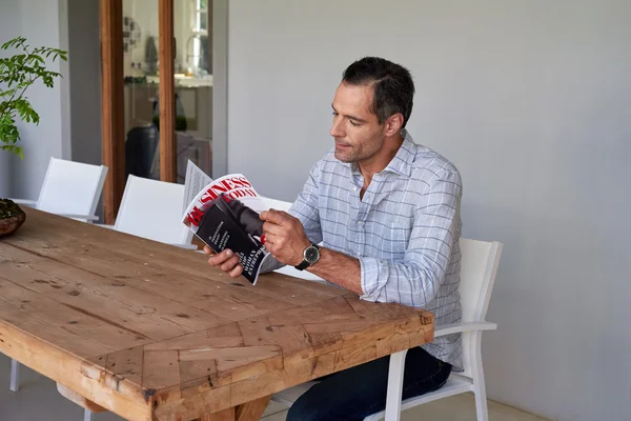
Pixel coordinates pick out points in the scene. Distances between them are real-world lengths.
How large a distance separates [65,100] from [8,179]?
1133 mm

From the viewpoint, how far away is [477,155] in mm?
3160

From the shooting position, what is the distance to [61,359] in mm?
1438

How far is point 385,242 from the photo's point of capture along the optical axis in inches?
84.0

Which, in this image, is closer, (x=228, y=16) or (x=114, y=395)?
(x=114, y=395)

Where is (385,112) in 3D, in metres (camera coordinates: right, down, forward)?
(0.18, -0.26, 2.08)

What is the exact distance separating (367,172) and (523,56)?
3.65 feet

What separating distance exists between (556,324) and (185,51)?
2846 mm

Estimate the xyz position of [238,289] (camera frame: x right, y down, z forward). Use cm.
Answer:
(-19, 19, 193)

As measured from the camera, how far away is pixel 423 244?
1910 mm

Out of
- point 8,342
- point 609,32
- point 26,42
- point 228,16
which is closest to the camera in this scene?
point 8,342

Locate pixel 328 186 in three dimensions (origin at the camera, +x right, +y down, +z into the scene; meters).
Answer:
(0.04, -0.07, 2.31)

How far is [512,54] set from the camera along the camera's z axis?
9.86 feet

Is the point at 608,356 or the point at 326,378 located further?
the point at 608,356

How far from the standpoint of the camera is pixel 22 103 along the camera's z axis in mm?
2342

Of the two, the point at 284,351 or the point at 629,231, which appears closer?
the point at 284,351

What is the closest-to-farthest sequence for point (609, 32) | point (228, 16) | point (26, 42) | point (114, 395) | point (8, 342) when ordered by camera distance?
point (114, 395) → point (8, 342) → point (609, 32) → point (228, 16) → point (26, 42)

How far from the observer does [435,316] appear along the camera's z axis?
2.08 m

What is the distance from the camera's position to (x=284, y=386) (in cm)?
146

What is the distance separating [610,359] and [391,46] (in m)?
1.57

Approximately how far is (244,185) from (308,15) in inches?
84.3

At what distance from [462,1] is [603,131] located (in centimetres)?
80

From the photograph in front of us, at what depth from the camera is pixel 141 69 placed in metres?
5.27
